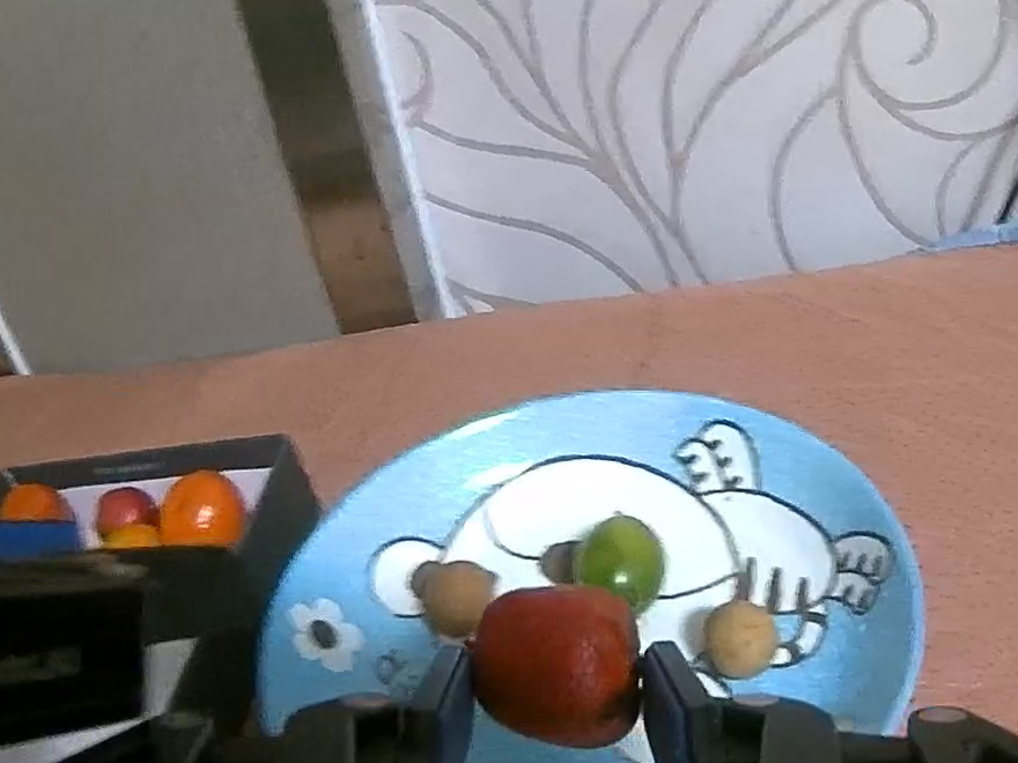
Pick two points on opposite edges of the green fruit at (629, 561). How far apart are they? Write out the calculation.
Real span: about 2.9 cm
Opposite edges: (584, 539), (663, 579)
Span in the image = sqrt((663 - 584)^2 + (579 - 539)^2) = 89 px
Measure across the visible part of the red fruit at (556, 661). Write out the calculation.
Real span: about 2.7 cm
Opposite edges: (556, 586), (556, 745)
Span in the image = 745 - 586 = 159 px
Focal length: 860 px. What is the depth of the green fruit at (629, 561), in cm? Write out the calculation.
Distance = focal length * real span / span in the image = 860 * 2.9 / 89 = 28.0 cm
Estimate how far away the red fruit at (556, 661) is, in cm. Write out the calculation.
Distance = focal length * real span / span in the image = 860 * 2.7 / 159 = 14.6 cm
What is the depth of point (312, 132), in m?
0.457
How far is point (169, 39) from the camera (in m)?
0.427
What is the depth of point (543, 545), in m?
0.317
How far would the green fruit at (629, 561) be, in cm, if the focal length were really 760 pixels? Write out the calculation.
Distance = focal length * real span / span in the image = 760 * 2.9 / 89 = 24.8 cm
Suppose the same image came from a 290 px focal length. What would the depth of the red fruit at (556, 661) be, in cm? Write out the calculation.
Distance = focal length * real span / span in the image = 290 * 2.7 / 159 = 4.9 cm
